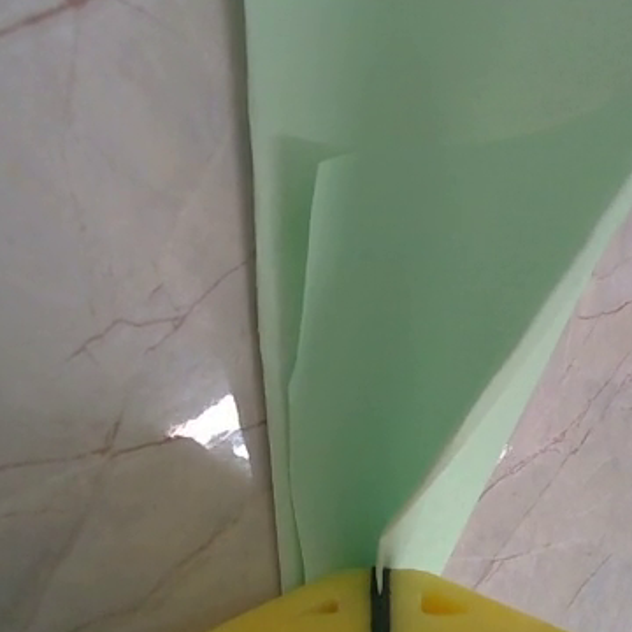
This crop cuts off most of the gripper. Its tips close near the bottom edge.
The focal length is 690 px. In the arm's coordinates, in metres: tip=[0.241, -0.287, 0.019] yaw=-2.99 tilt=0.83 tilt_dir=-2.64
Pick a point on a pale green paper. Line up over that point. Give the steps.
Pale green paper: pixel (469, 90)
Spot straight below the gripper: (360, 597)
Offset right in the image ≈ 0.019 m
Offset up in the image ≈ 0.068 m
Image right, in the arm's axes = (cos(yaw), sin(yaw)) = (cos(-2.99), sin(-2.99)) = (-0.989, -0.151)
Image up, in the arm's axes = (-sin(yaw), cos(yaw)) = (0.151, -0.989)
Move = offset right * image right + offset up * image up = 0.019 * (-0.989, -0.151) + 0.068 * (0.151, -0.989) = (-0.009, -0.070) m
Target = tip + move = (0.241, -0.287) + (-0.009, -0.070) = (0.232, -0.357) m
Length of the move = sqrt((-0.009)^2 + (-0.070)^2) = 0.071 m
Already lined up (within 0.02 m)? 0.071 >= 0.02, so no
